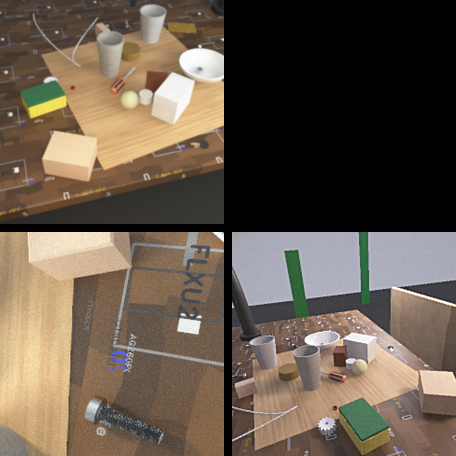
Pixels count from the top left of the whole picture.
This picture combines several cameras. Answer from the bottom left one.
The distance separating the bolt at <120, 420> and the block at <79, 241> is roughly 92 millimeters.
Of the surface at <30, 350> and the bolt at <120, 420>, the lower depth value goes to the bolt at <120, 420>.
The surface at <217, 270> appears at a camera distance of 173 millimeters.
